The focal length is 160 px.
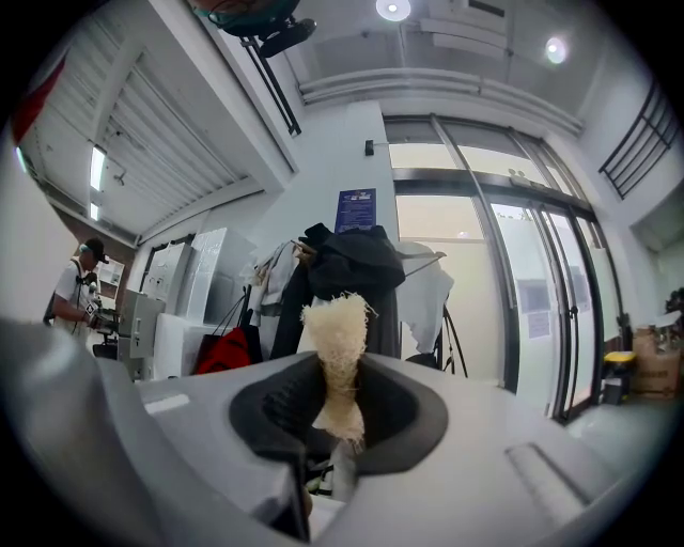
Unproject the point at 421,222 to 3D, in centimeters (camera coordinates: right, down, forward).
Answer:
(78.0, -50.0, 147.6)

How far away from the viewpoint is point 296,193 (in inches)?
56.57

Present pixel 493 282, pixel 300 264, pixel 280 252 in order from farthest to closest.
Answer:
pixel 493 282, pixel 280 252, pixel 300 264

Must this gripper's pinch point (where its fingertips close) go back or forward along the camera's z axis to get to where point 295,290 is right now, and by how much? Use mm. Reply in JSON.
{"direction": "forward", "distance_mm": 511}

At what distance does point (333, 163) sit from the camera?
1.47 m

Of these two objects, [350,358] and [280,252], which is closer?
[350,358]

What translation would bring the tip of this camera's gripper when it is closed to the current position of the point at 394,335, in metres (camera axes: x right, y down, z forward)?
(0.184, 0.167, 0.413)

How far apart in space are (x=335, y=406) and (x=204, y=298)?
44.67 inches

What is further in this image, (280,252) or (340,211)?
(340,211)

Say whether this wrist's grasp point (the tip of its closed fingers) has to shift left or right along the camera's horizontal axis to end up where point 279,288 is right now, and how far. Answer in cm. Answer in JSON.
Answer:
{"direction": "left", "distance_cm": 28.9}

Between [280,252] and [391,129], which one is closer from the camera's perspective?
[280,252]

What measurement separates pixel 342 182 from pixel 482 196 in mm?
1472

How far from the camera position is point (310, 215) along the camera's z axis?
1282mm

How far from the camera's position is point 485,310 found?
1.05m

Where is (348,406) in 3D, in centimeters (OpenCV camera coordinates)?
(0.4, 9.5, 9.4)

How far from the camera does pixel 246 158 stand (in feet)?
3.76

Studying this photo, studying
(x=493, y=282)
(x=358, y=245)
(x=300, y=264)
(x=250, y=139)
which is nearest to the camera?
(x=358, y=245)

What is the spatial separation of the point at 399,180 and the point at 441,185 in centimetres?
49.1

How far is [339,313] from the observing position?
9.0cm

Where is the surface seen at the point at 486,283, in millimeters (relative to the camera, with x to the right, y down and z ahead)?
(1237, 96, 1114)

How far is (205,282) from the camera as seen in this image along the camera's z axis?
2.817 feet

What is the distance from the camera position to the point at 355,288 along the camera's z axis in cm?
54.3

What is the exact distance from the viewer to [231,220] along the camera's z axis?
5.176 feet

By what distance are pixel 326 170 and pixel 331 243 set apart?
1284 millimetres

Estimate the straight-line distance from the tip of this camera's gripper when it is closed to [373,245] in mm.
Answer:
581

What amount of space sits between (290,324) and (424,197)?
1812mm

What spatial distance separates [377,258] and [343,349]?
1.693 feet
